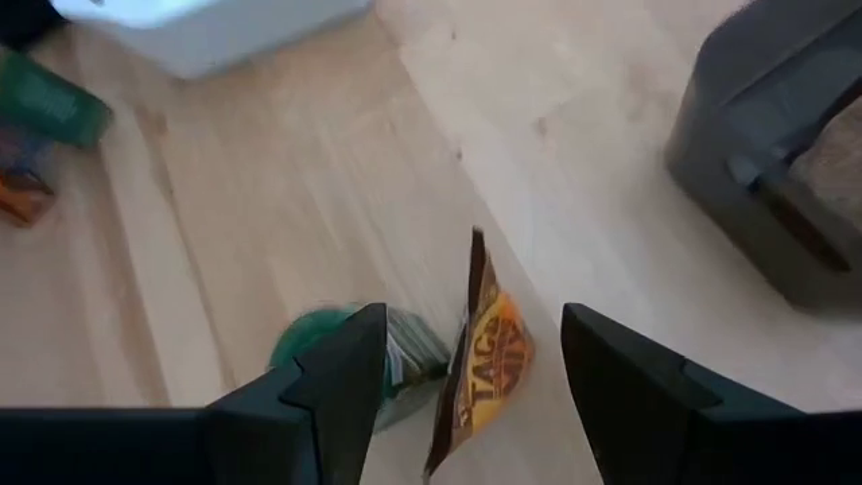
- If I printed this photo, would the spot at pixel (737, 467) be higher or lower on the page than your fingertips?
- In the photo, the spot at pixel (737, 467) appears lower than the fingertips.
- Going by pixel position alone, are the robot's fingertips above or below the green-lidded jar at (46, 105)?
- The robot's fingertips appear below the green-lidded jar at (46, 105) in the photo.
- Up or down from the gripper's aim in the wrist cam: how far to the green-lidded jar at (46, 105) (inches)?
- Approximately 1.6 inches up.
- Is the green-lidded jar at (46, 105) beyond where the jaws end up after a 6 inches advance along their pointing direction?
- Yep
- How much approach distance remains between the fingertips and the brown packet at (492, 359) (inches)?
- Approx. 1.8 inches.
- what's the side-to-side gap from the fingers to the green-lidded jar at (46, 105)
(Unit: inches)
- Looks like 11.1 inches left.
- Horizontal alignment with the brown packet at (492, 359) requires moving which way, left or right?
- For the brown packet at (492, 359), it's right.
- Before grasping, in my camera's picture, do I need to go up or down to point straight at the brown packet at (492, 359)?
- Move down in the image.
